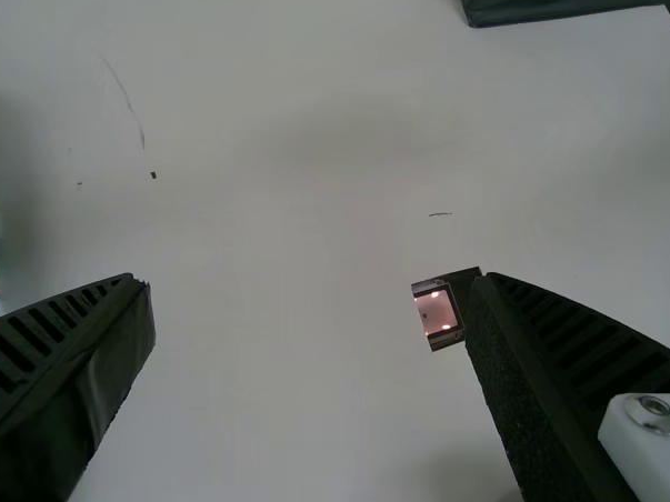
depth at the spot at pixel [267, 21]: 425 millimeters
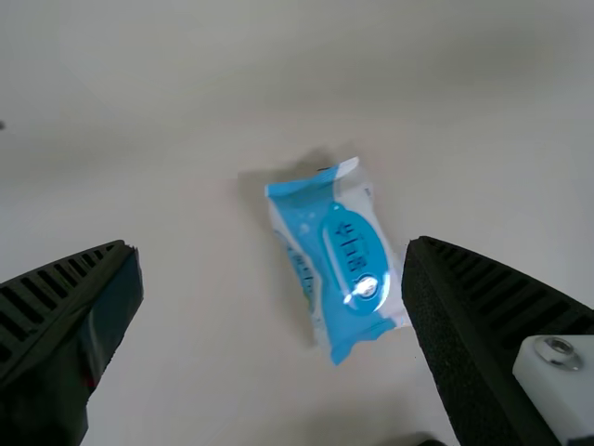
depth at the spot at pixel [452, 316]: 81 millimeters
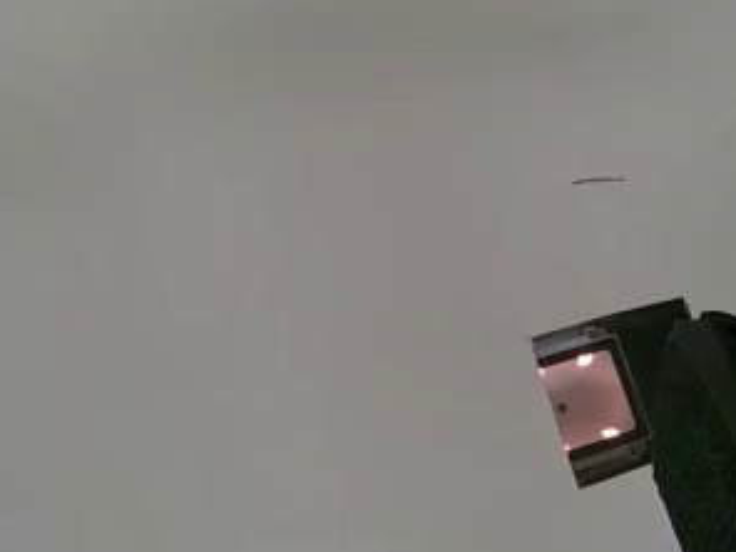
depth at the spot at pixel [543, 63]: 413 millimeters
